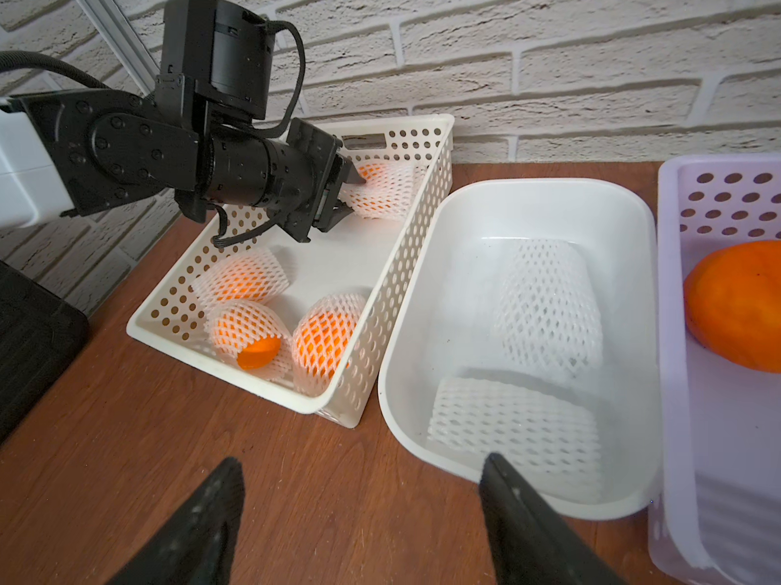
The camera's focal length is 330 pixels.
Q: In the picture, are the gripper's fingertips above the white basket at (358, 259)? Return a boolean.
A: False.
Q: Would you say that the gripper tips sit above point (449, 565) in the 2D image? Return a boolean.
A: True.
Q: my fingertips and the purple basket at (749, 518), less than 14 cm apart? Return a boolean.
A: false
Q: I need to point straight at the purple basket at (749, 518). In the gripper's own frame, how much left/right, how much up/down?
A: Shift 21.6 cm right and 10.3 cm down.
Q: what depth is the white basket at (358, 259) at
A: It's roughly 39.7 cm from the lens.
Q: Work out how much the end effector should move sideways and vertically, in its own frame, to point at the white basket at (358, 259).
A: It's 0.9 cm left and 6.1 cm down in the gripper's frame.
